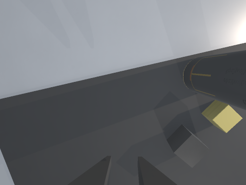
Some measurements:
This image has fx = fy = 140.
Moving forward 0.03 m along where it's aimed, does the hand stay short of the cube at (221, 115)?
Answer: Yep.
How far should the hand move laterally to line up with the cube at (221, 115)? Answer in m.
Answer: 0.132 m to the right.
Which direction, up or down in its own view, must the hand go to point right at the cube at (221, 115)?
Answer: Up.
